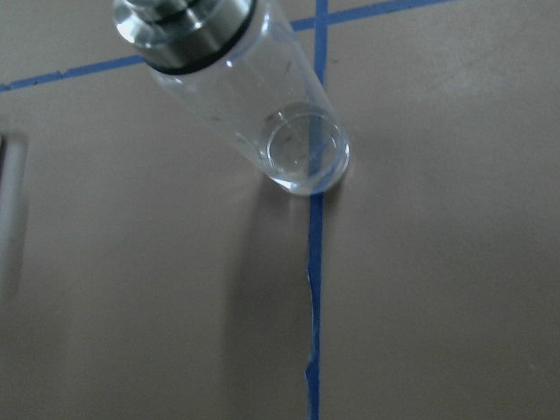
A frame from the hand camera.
Taking depth into account, point x=448, y=225 and point x=193, y=86 are 173 mm apart.
The distance from the camera to point x=480, y=41 is 269 mm.
Point x=193, y=86 appears at a camera distance of 165 mm.
The depth of point x=448, y=225 is 251 mm.
Point x=446, y=59 sits 275 mm from the camera.
The 3D distance between point x=480, y=41 and point x=446, y=59 comes to 23 mm.
The camera sees point x=201, y=401 at a depth of 278 mm.
Seen from the camera, point x=346, y=71 lies at a depth of 298 mm.
